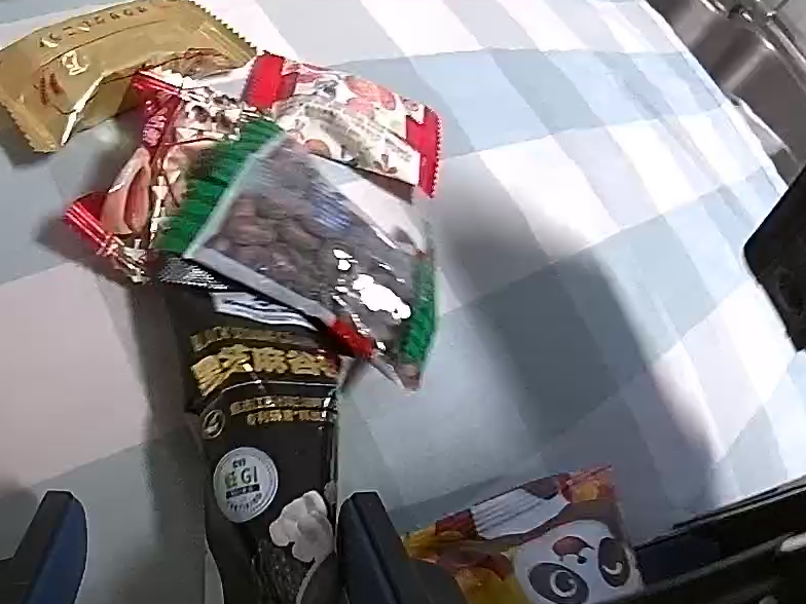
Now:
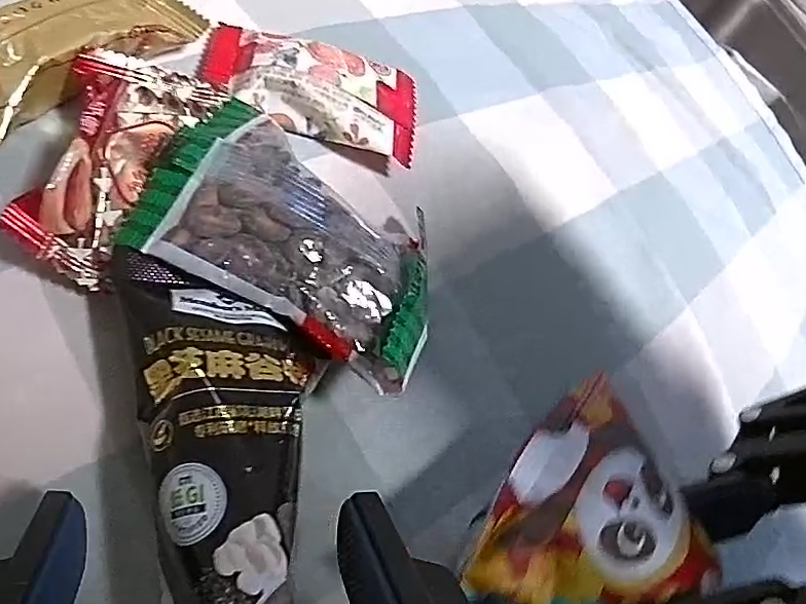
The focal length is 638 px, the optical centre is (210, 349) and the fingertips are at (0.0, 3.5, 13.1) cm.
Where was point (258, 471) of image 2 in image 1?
[303, 455]
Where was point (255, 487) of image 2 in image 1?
[301, 469]
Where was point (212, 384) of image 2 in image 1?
[259, 378]
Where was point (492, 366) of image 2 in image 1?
[500, 381]
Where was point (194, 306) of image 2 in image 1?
[235, 308]
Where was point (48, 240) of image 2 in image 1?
[108, 239]
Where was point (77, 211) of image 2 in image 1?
[136, 214]
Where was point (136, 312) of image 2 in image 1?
[179, 312]
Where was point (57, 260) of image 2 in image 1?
[114, 257]
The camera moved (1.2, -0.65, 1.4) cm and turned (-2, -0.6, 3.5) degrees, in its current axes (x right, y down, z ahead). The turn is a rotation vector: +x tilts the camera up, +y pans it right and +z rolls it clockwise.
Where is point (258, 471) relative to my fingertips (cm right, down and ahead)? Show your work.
In image 1: (303, 455)
Lens distortion: small
Without the rotation = (303, 455) rotated by (2, 0.6, -3.5) degrees = (315, 426)
Shift in x = 315 - 258 = 57 px
Pixels from centre = 315 - 210 = 105 px
Depth = (focal length * move right - pixels from centre * move ahead) / shift = (638 * 1.2 - 105 * 1.4) / 57 = (765.6 - 147) / 57 = 618.6 / 57 = 10.9 cm
Right of the camera = (x - centre x) * depth / focal length = (258 - 210) * 10.9 / 638 = 0.8 cm
Down from the camera = (y - centre y) * depth / focal length = (471 - 349) * 10.9 / 638 = 2.1 cm
From the fingertips = (right, down, depth) - fingertips = (0.8, 2.1, 10.9) - (0.0, 3.5, 13.1) = (0.8, -1.4, -2.2) cm
If I closed now, would that point be between the fingertips? no
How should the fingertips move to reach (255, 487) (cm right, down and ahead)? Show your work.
In image 1: (301, 469)
Lens distortion: small
Without the rotation = (301, 469) rotated by (2, 0.6, -3.5) degrees = (314, 440)
Shift in x = 314 - 255 = 59 px
Pixels from centre = 314 - 210 = 104 px
Depth = (focal length * move right - pixels from centre * move ahead) / shift = (638 * 1.2 - 104 * 1.4) / 59 = (765.6 - 145.6) / 59 = 620 / 59 = 10.5 cm
Right of the camera = (x - centre x) * depth / focal length = (255 - 210) * 10.5 / 638 = 0.7 cm
Down from the camera = (y - centre y) * depth / focal length = (487 - 349) * 10.5 / 638 = 2.3 cm
From the fingertips = (right, down, depth) - fingertips = (0.7, 2.3, 10.5) - (0.0, 3.5, 13.1) = (0.7, -1.2, -2.6) cm
If I closed now, would that point be between the fingertips? no
